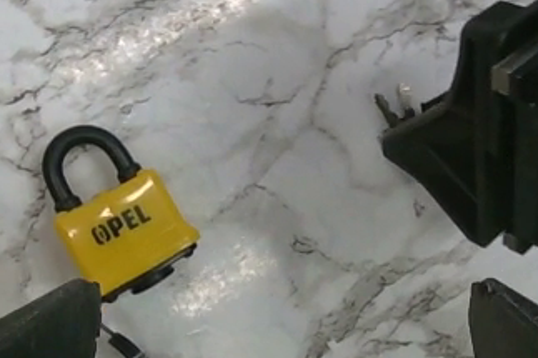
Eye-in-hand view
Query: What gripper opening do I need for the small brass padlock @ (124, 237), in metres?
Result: Roughly 0.043 m.
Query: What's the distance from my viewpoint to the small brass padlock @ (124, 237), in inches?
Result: Roughly 9.7 in from the viewpoint.
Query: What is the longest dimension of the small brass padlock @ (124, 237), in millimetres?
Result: Estimated 68 mm.
